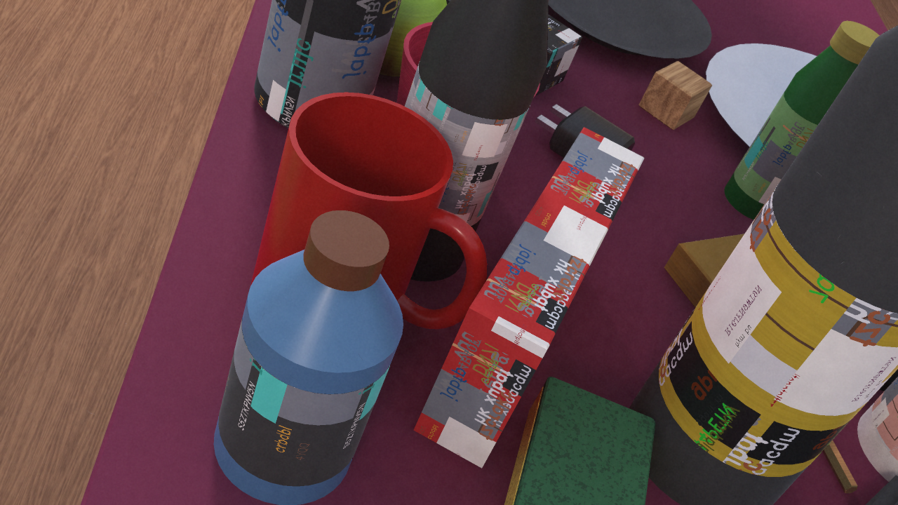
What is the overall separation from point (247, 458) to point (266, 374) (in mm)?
54

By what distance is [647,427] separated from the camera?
49.8 cm

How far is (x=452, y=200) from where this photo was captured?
529 millimetres

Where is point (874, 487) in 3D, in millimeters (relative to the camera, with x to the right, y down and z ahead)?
(233, 129, 558)

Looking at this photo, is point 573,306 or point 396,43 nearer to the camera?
point 573,306

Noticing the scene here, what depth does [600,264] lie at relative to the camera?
0.626 metres

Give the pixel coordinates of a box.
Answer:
[526,299]

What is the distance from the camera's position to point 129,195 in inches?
70.40

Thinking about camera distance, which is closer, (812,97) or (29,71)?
(812,97)

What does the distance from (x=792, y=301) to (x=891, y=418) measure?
0.181 meters

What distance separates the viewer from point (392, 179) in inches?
20.53

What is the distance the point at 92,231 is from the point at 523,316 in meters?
1.413

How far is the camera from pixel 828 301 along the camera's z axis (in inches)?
16.29

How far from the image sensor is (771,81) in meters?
0.862

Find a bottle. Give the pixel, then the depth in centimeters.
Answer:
(309,363), 38.0 centimeters

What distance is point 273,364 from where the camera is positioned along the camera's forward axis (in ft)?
1.266

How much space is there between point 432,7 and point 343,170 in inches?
7.52

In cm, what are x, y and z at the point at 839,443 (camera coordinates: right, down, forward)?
(22.0, 10.8, 57.5)

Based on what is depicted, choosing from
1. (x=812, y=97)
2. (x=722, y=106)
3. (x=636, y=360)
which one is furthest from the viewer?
(x=722, y=106)
